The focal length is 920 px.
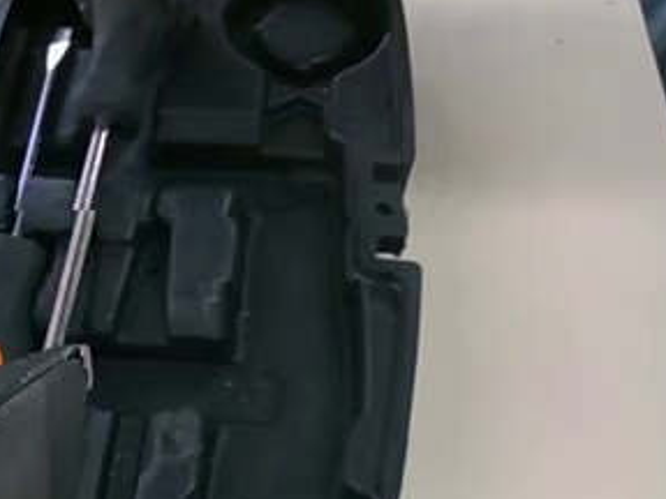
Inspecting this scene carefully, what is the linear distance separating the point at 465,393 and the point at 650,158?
111mm

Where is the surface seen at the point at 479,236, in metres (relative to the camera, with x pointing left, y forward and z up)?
(-0.045, 0.287, 0.004)

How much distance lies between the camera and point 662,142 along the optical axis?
313 mm

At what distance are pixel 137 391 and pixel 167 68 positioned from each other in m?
0.109

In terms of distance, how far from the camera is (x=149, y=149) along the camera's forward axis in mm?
278

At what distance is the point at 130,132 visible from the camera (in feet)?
0.920

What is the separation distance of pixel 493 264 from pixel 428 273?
0.79 inches

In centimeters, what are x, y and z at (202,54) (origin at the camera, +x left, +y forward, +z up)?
(4.2, 30.1, 6.2)

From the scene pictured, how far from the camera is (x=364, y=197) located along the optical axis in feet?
0.890

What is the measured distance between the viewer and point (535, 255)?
0.284 metres

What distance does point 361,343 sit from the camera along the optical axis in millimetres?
244

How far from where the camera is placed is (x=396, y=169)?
277 mm

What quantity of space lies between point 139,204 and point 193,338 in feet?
0.151

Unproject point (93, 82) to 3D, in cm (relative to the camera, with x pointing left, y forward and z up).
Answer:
(7.3, 28.6, 5.1)

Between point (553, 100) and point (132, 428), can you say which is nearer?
point (132, 428)

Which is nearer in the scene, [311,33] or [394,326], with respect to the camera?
[394,326]

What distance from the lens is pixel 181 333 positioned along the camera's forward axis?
0.807 ft

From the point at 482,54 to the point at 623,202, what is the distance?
7.6cm

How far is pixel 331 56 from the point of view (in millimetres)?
313

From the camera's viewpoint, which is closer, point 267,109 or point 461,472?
point 461,472

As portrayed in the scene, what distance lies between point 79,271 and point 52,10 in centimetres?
11.3
